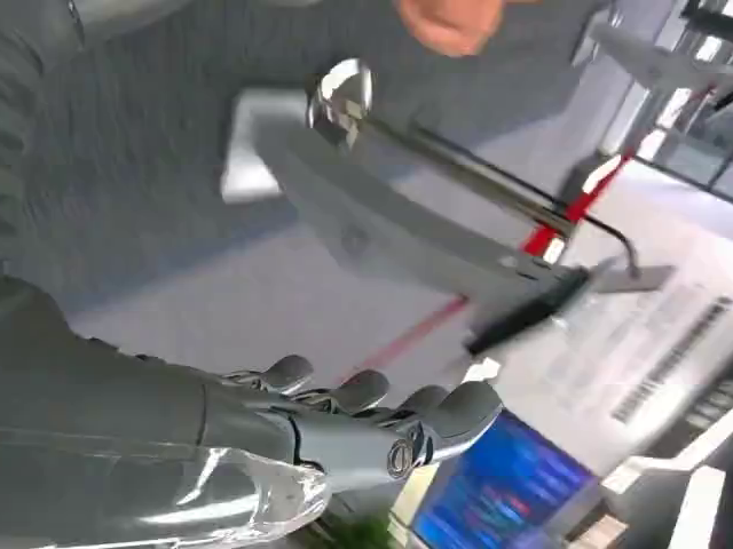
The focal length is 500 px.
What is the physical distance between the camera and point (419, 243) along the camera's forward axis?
1179 mm

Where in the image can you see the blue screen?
(506, 486)

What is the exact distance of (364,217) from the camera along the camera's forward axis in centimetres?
124.9

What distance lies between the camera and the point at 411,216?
123.3 cm

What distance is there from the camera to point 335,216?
51.66 inches

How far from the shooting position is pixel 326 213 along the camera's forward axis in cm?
132.4

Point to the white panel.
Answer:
(656,344)
